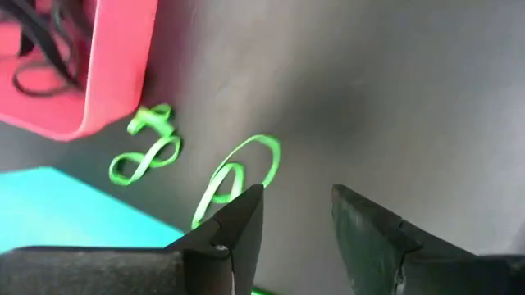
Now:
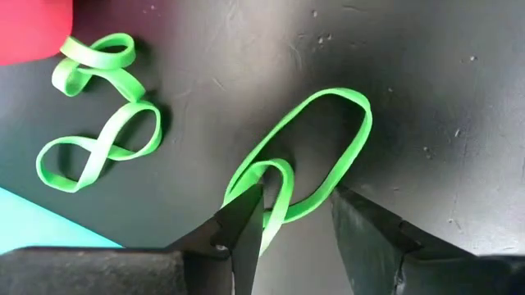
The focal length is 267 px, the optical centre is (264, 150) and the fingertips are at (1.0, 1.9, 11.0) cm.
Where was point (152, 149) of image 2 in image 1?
[172, 161]
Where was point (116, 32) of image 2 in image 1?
[162, 104]
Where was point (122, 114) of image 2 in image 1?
[159, 143]
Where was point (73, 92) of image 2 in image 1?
[134, 133]
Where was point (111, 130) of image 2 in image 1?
[153, 151]
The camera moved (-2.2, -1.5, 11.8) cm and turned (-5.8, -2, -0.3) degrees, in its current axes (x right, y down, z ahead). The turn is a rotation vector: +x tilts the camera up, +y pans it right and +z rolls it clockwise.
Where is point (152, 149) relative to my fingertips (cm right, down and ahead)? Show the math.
Match in image 1: (172, 161)
Lens distortion: small
Corrected for the turn = (172, 161) rotated by (5.8, 2, 0.3) degrees = (182, 134)
Disparity in x = 182 - 152 = 30 px
Pixels from centre = 182 - 264 = -82 px
Depth = (focal length * move right - pixels from centre * move ahead) / disparity = (267 * (-2.2) - (-82) * 11.8) / 30 = (-587.4 - (-967.6)) / 30 = 380.2 / 30 = 12.7 cm
Right of the camera = (x - centre x) * depth / focal length = (152 - 264) * 12.7 / 267 = -5.3 cm
Down from the camera = (y - centre y) * depth / focal length = (149 - 150) * 12.7 / 267 = 0.0 cm
From the fingertips = (right, down, depth) - fingertips = (-5.3, 0.0, 12.7) - (1.0, 1.9, 11.0) = (-6.3, -1.9, 1.7) cm
Between the fingers? no
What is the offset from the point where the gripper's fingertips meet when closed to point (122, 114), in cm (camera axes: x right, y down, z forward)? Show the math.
Match in image 1: (159, 143)
Lens distortion: small
Corrected for the turn = (159, 143) rotated by (5.8, 2, 0.3) degrees = (169, 116)
Disparity in x = 169 - 122 = 47 px
Pixels from centre = 169 - 264 = -95 px
Depth = (focal length * move right - pixels from centre * move ahead) / disparity = (267 * (-2.2) - (-95) * 11.8) / 47 = (-587.4 - (-1121)) / 47 = 533.6 / 47 = 11.4 cm
Right of the camera = (x - centre x) * depth / focal length = (122 - 264) * 11.4 / 267 = -6.1 cm
Down from the camera = (y - centre y) * depth / focal length = (114 - 150) * 11.4 / 267 = -1.5 cm
From the fingertips = (right, down, depth) - fingertips = (-6.1, -1.5, 11.4) - (1.0, 1.9, 11.0) = (-7.1, -3.4, 0.4) cm
Between the fingers? no
